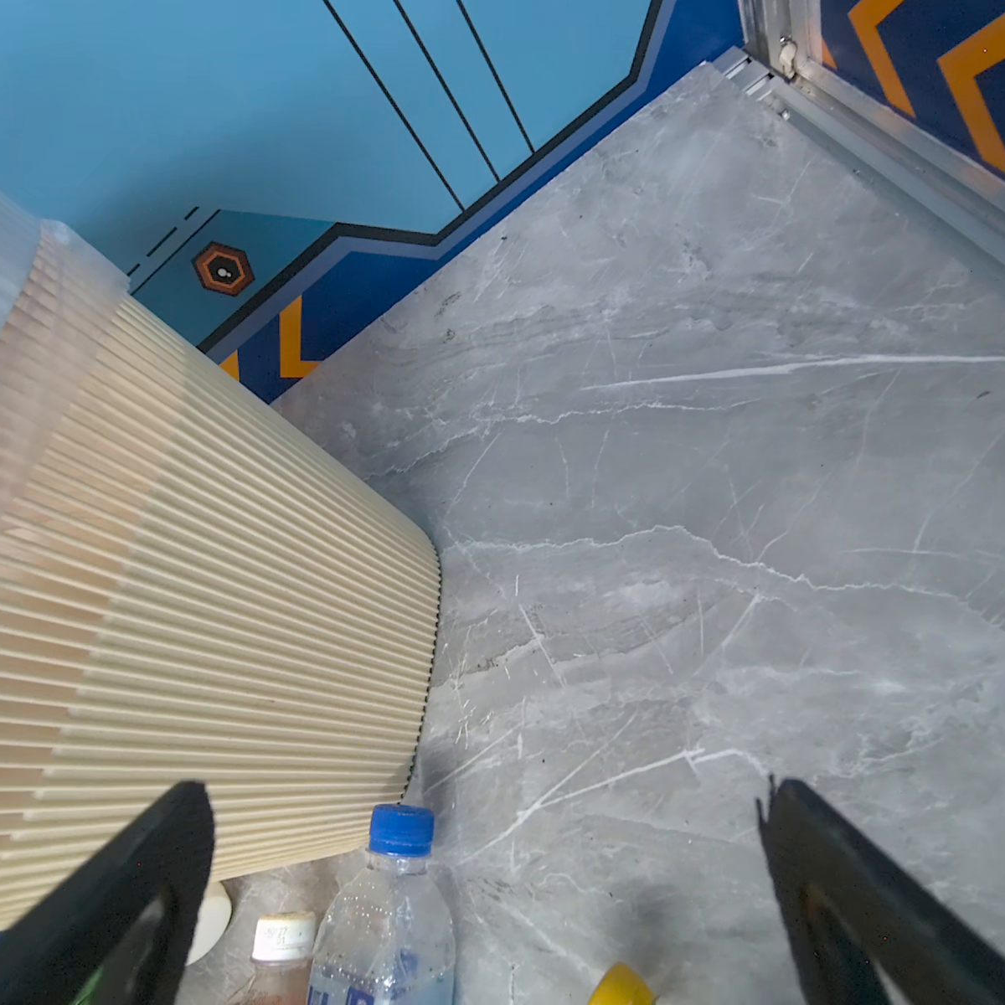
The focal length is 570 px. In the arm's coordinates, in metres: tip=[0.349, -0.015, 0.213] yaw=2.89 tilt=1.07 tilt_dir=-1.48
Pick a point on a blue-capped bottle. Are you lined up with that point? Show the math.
Blue-capped bottle: at (384, 944)
Spot straight below the gripper: (714, 813)
Offset right in the picture: about -0.141 m
Offset up in the picture: about -0.047 m
Picture right, in the arm's axes = (cos(yaw), sin(yaw)) = (cos(2.89), sin(2.89)) = (-0.969, 0.249)
Picture up, in the arm's axes = (-sin(yaw), cos(yaw)) = (-0.249, -0.969)
Move = offset right * picture right + offset up * picture up = -0.141 * (-0.969, 0.249) + (-0.047) * (-0.249, -0.969) = (0.148, 0.010) m
New position = tip + move = (0.349, -0.015) + (0.148, 0.010) = (0.497, -0.005) m
Distance to move = sqrt(0.148^2 + 0.010^2) = 0.148 m
Lined up (within 0.02 m)? 0.148 >= 0.02, so no
